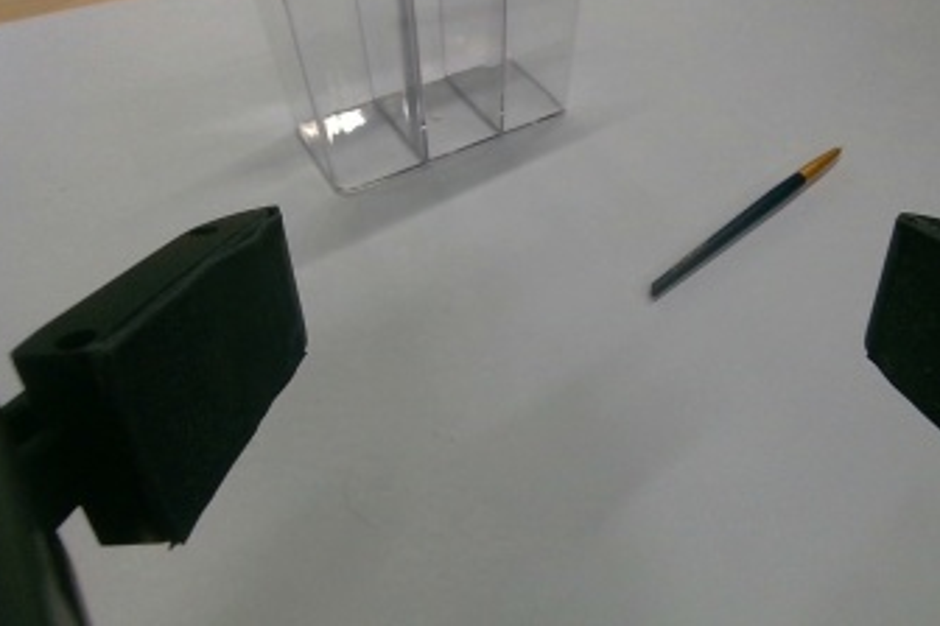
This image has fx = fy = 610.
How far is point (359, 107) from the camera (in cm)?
24.1
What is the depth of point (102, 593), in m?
0.165
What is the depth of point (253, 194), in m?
0.266
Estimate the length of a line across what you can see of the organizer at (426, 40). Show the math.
Real size ~ 13.0 cm
Opposite edges: (283, 74), (569, 74)
Size in pixels = 569 - 283 = 286 px
